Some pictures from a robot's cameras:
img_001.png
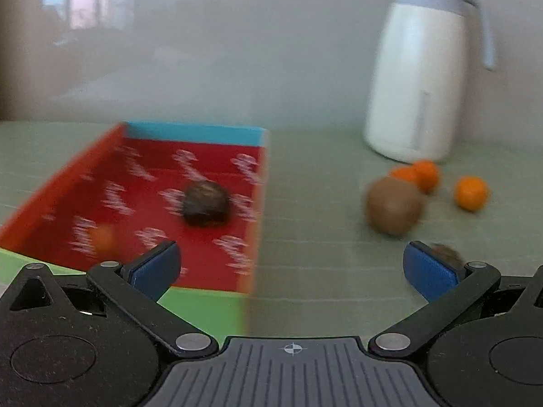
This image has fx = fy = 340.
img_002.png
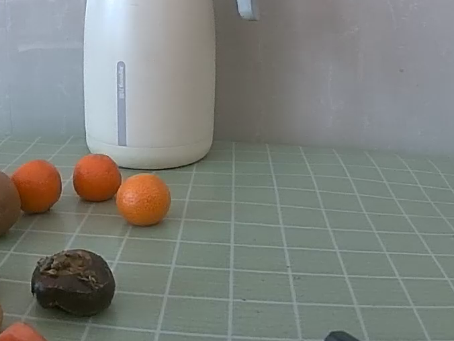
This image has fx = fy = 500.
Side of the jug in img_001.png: right.
